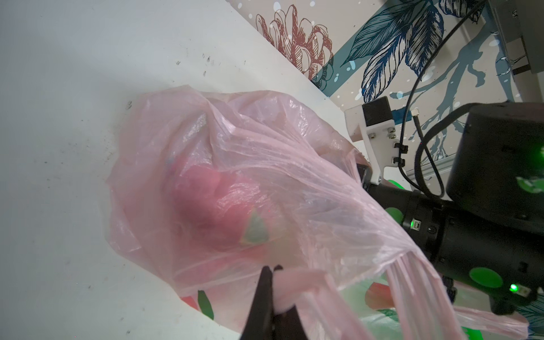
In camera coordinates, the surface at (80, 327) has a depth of 14.0 centimeters.
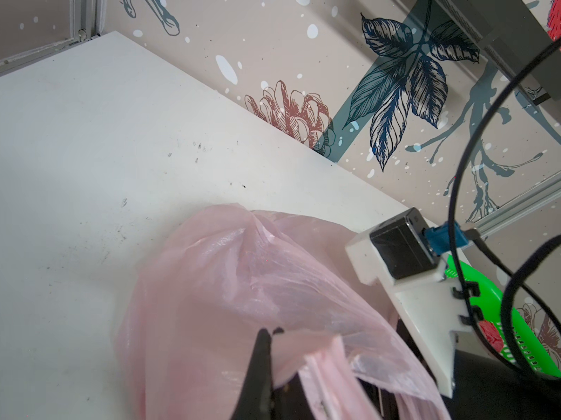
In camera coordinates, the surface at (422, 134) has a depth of 65.1 centimeters.
